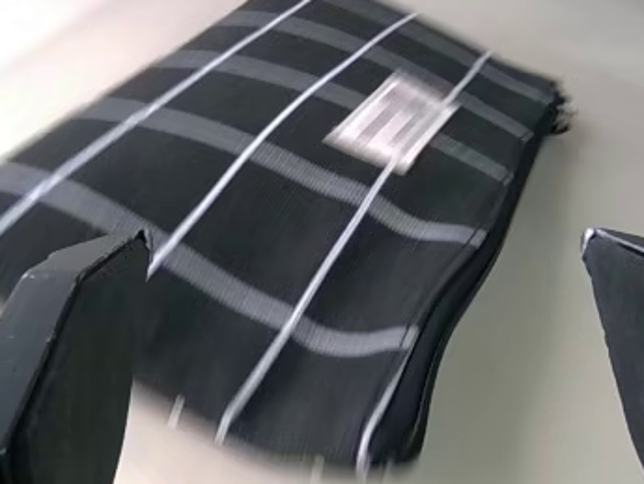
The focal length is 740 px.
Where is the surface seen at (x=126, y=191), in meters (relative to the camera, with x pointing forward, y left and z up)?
(0.196, 0.053, 0.014)

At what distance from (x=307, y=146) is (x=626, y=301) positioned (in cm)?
15.0

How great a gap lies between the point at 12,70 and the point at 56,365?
8.16 inches

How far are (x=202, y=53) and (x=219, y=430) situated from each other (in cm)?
15.0

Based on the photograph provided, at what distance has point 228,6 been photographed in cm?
31.4

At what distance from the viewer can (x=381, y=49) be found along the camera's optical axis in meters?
0.290

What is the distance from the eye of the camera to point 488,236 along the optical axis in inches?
8.67

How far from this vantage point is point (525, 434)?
188 mm

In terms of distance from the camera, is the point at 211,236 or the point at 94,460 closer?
the point at 94,460

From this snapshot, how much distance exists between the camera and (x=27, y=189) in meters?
0.189

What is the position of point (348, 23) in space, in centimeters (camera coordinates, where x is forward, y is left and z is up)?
(29.9, -1.1, 9.0)

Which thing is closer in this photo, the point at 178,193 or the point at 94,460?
the point at 94,460

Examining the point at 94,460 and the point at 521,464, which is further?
the point at 521,464

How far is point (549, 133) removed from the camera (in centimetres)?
30.7

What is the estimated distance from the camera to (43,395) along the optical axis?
0.212ft

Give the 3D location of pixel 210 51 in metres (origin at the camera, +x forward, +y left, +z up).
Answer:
(0.262, 0.040, 0.069)

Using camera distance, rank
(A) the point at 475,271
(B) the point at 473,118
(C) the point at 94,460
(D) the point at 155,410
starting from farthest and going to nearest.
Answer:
(B) the point at 473,118
(A) the point at 475,271
(D) the point at 155,410
(C) the point at 94,460

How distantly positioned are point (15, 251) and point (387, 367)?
0.303 feet

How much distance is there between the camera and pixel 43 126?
0.227 meters

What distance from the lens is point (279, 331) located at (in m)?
0.178

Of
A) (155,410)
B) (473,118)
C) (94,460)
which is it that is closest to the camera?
(94,460)

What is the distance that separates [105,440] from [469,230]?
157 millimetres

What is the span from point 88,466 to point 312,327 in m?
0.109
